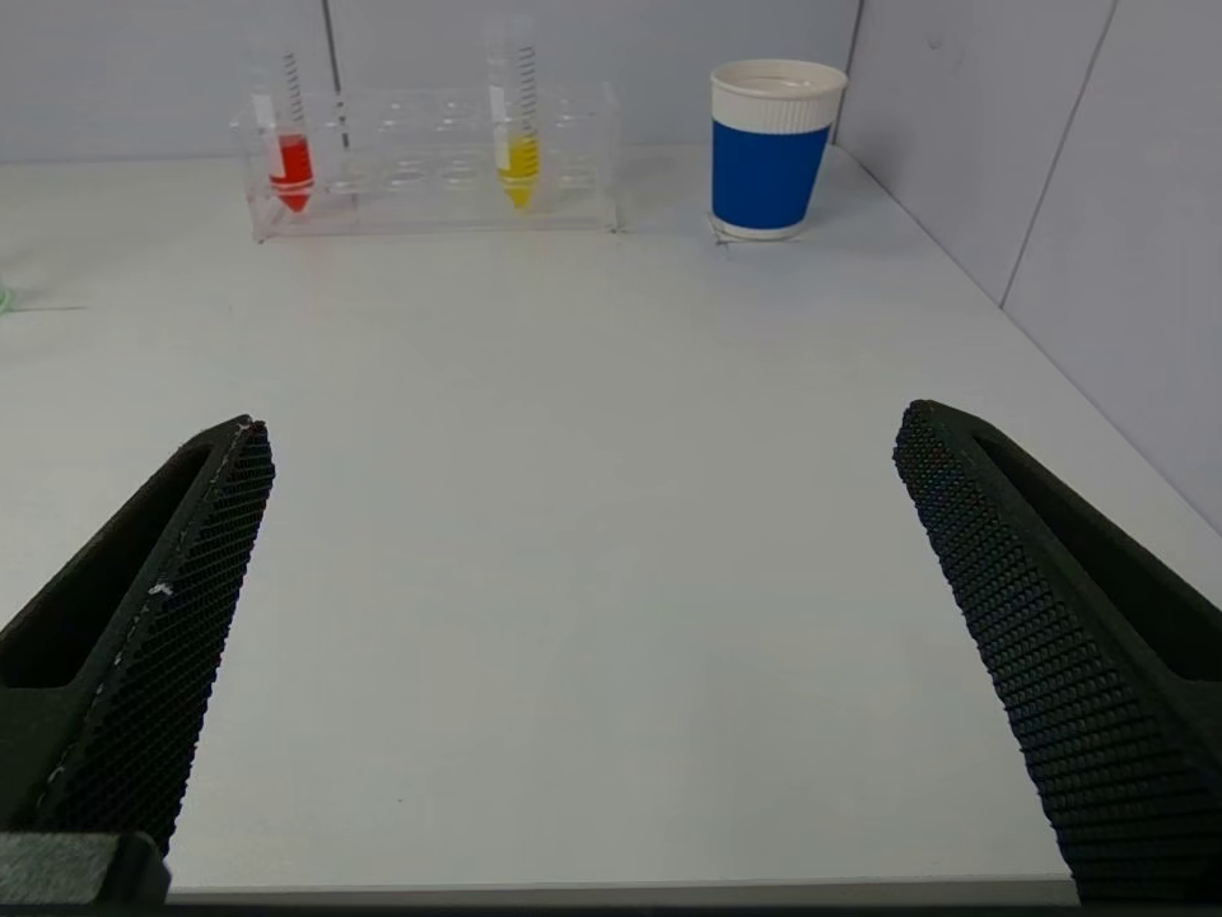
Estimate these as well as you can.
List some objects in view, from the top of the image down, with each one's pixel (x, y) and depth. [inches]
tube with yellow liquid: [511, 45], 19.4 in
blue and white paper cup: [773, 120], 18.3 in
tube with red liquid: [284, 138], 20.2 in
clear test tube rack: [383, 161], 24.9 in

